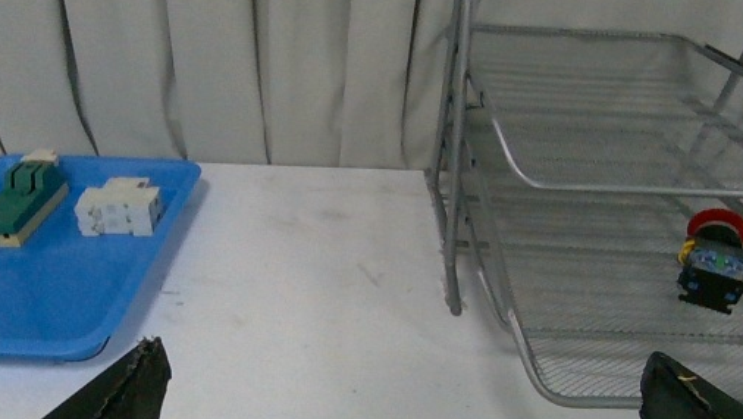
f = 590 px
Which of the button and the silver rack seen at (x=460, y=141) sits nearer to my fingertips? Looks like the button.
